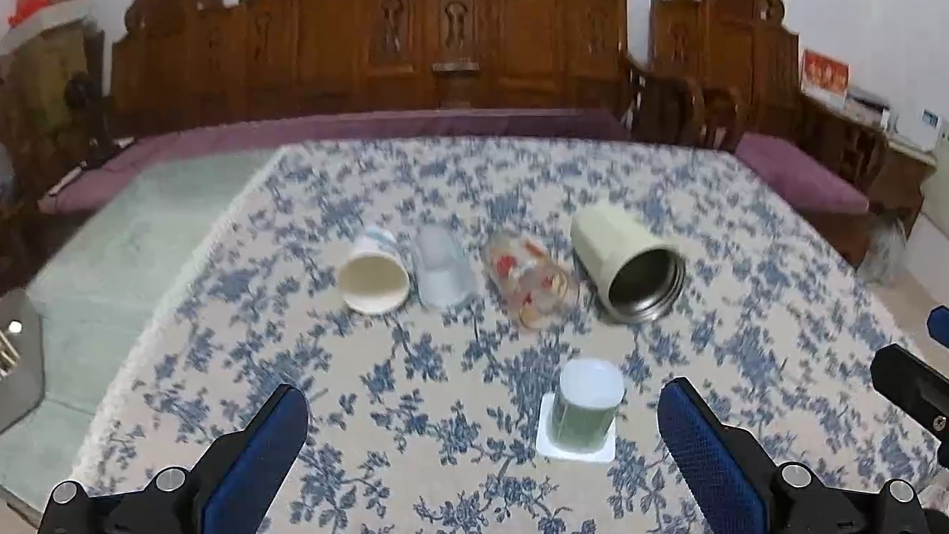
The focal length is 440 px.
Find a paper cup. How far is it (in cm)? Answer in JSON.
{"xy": [375, 277], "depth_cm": 41.7}
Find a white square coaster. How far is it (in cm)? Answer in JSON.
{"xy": [577, 456], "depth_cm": 30.4}
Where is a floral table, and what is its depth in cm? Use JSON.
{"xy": [414, 490], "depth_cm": 27.8}
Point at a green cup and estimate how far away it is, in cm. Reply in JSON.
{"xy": [588, 399], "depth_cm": 27.8}
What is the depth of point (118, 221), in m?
0.587
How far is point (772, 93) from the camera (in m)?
1.380
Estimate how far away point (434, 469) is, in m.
0.293
